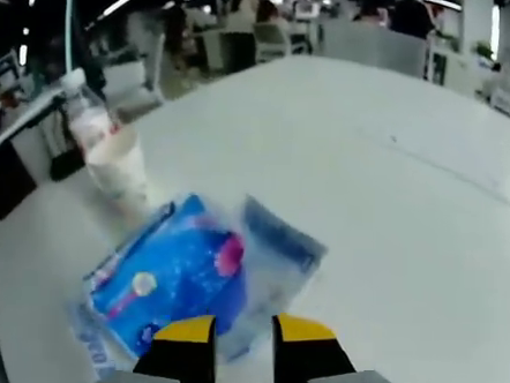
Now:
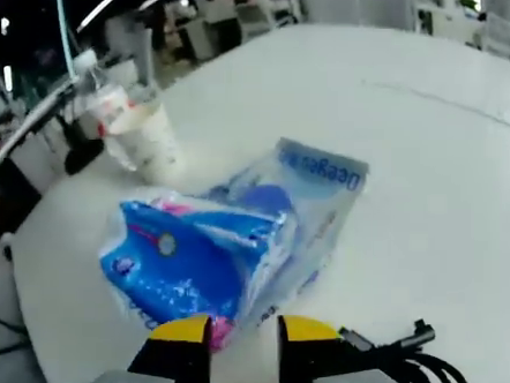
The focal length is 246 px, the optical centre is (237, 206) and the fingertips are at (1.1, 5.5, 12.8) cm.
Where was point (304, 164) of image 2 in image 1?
[263, 230]
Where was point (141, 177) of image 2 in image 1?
[113, 205]
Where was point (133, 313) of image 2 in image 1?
[83, 343]
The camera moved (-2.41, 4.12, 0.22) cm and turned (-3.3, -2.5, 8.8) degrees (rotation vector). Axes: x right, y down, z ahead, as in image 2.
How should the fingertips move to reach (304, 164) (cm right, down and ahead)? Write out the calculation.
Same point in image 1: (263, 230)
Lens distortion: small
With the camera's turn undone = (263, 230) rotated by (3.3, 2.5, -8.8) degrees = (276, 211)
Shift in y = 211 - 164 = 47 px
Pixels from centre = 211 - 206 = 5 px
Depth = (focal length · move down - pixels from centre · move ahead) / shift = (246 · 4.12 - 5 · 0.22) / 47 = (1013.52 - 1.1) / 47 = 1012.42 / 47 = 21.5 cm
Right of the camera ≈ 6.1 cm
Down from the camera ≈ -3.9 cm
Offset = (right, down, depth) - fingertips = (6.1, -3.9, 21.5) - (1.1, 5.5, 12.8) = (5.0, -9.4, 8.7) cm
Is that point where the fingertips would close? no
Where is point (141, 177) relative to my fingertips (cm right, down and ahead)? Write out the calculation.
Same point in image 1: (113, 205)
Lens distortion: too large to triangulate
Depth ≈ 30.6 cm
Right of the camera ≈ -12.7 cm
Down from the camera ≈ -3.9 cm
Offset = (right, down, depth) - fingertips = (-12.7, -3.9, 30.6) - (1.1, 5.5, 12.8) = (-13.8, -9.4, 17.8) cm
Is that point where the fingertips would close? no
